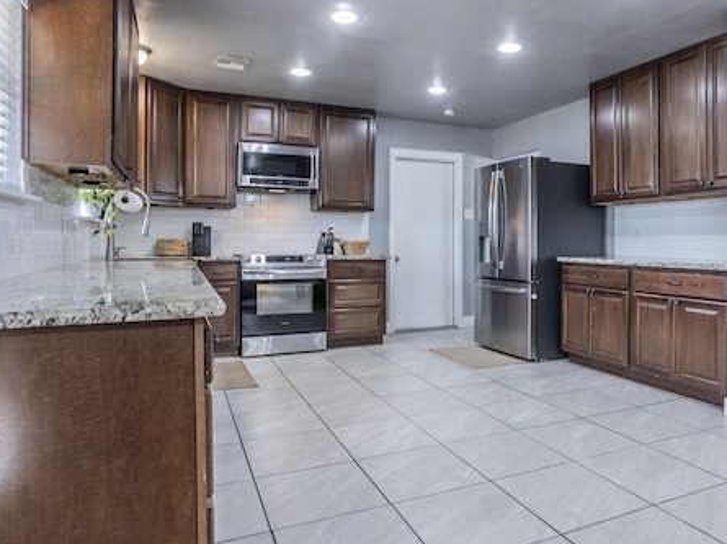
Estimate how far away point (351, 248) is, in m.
5.422
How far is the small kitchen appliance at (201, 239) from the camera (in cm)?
499.6
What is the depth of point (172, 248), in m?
4.832
